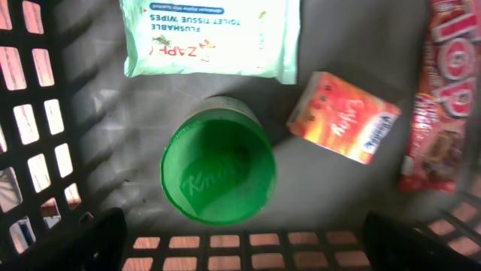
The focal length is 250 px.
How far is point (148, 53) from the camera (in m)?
0.170
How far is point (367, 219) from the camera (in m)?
0.093
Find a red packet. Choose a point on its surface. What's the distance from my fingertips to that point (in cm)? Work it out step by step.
Where the fingertips would meet: pixel (240, 222), depth ≈ 9.5 cm
Red packet: pixel (343, 119), depth ≈ 18.8 cm
Forward = object depth - fingertip depth = 18.8 - 9.5 = 9.3 cm
Right of the fingertips ≈ 7.9 cm
Down from the fingertips ≈ -4.6 cm
Distance = √(forward² + right² + down²) = √(9.3² + 7.9² + (-4.6)²) = 13.0 cm
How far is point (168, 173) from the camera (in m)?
0.132
